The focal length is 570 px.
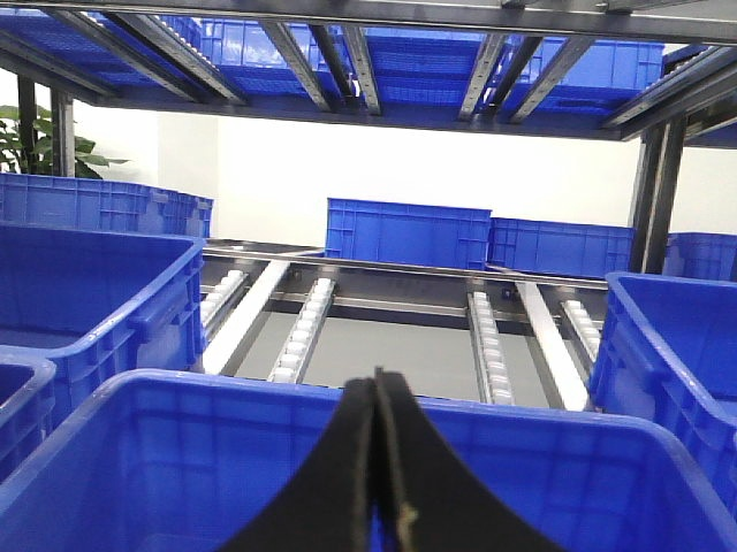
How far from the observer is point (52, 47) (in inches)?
64.15

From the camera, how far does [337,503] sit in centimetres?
7.1

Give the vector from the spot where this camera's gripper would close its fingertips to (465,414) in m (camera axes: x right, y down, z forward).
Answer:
(0.074, 0.083, 0.315)

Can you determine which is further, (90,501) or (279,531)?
(90,501)

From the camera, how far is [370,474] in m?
0.09

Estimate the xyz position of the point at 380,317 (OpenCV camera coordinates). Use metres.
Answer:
(0.031, 0.110, 1.134)

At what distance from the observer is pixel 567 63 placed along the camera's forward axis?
1.33 m

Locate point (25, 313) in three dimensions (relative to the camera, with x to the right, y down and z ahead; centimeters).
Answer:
(-48.6, 7.2, 82.0)

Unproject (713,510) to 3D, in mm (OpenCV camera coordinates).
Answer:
(214, 152, 350)

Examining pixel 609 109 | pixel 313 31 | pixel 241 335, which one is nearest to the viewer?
pixel 241 335

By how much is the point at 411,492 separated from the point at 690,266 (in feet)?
6.65

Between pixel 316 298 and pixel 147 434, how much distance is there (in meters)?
0.57

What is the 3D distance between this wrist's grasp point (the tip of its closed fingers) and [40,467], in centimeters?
32.4

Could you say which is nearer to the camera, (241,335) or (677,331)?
(677,331)

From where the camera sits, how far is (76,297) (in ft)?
2.64

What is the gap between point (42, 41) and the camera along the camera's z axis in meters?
1.59

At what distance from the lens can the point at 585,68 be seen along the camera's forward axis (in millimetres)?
1676

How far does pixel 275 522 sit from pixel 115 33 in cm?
159.8

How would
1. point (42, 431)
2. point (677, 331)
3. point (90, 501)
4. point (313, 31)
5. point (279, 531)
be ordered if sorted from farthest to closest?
point (313, 31) → point (677, 331) → point (42, 431) → point (90, 501) → point (279, 531)

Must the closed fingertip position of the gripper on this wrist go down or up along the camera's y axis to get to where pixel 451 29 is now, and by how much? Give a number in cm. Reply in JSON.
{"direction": "up", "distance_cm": 46.3}

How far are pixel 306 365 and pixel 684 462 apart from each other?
547 mm

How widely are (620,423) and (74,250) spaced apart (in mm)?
699

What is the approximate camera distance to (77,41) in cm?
156.5

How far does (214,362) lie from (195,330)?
0.05 meters

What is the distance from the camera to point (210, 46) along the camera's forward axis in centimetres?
171.2

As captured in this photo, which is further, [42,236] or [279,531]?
[42,236]

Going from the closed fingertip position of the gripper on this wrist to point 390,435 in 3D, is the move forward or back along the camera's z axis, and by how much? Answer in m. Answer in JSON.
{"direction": "back", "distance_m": 0.027}
